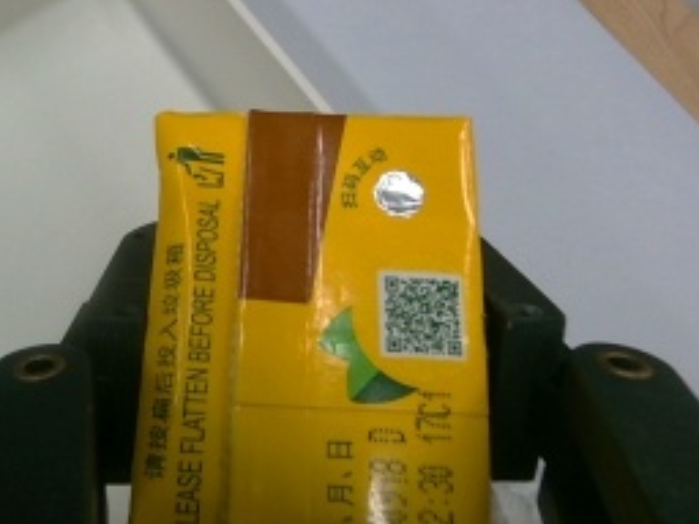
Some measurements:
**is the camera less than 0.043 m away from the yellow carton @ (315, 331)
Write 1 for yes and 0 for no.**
0

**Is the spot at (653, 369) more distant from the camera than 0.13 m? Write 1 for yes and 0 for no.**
0

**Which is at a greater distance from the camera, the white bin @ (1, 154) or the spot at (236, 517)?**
The white bin @ (1, 154)

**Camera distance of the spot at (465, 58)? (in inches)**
13.7 in

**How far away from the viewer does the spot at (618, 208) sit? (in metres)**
0.330 m

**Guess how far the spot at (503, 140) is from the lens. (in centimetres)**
33.4 cm

